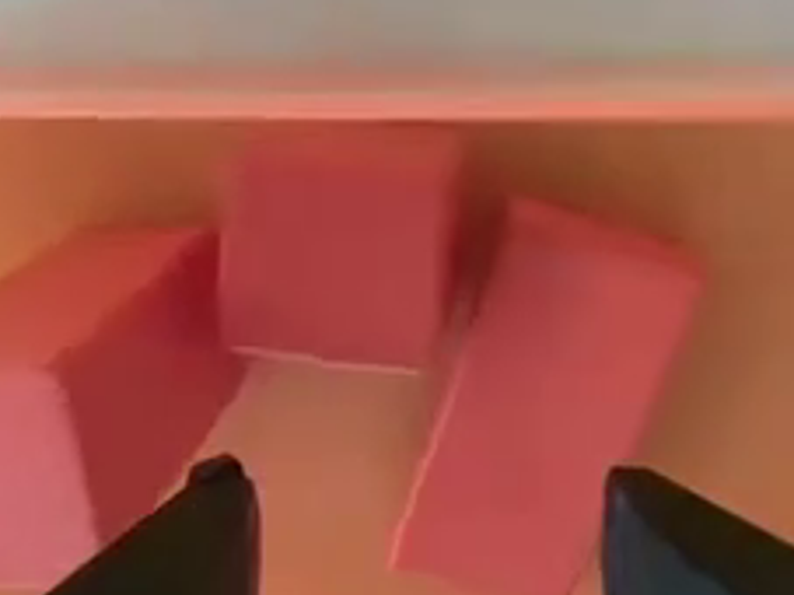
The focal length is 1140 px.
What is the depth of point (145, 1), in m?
0.176
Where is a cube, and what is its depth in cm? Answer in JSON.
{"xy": [341, 197], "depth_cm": 14.6}
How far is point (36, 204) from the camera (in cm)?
19.2
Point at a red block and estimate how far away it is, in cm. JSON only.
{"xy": [568, 355], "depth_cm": 16.0}
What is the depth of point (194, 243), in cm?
17.3
